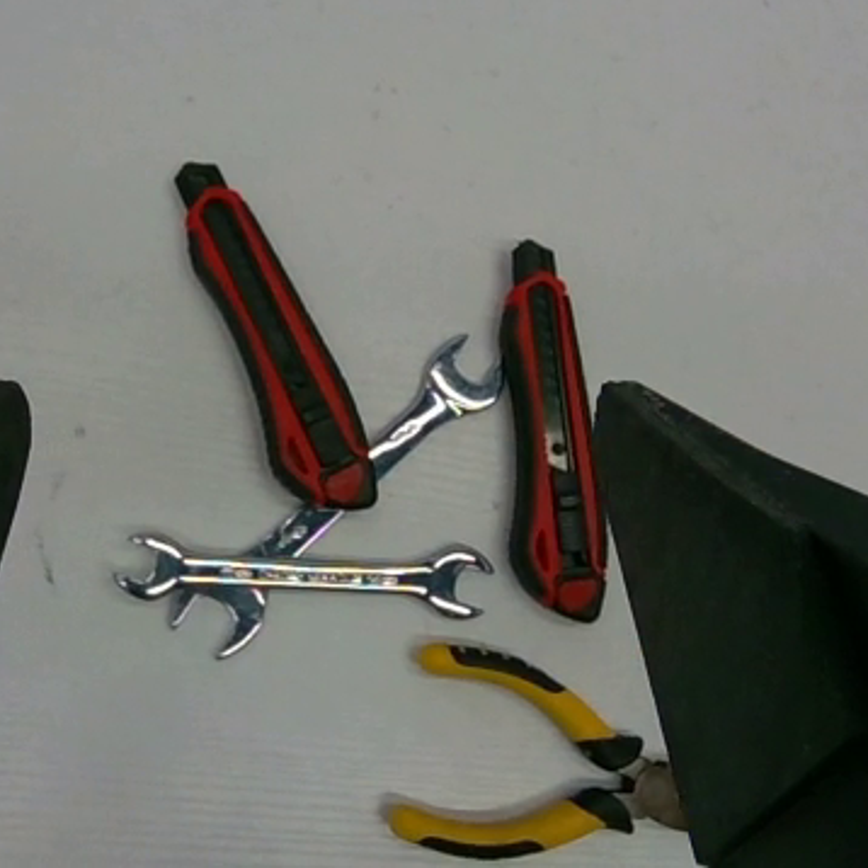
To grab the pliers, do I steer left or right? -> From what I can see, right.
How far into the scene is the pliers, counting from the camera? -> I'd estimate 36.4 centimeters.
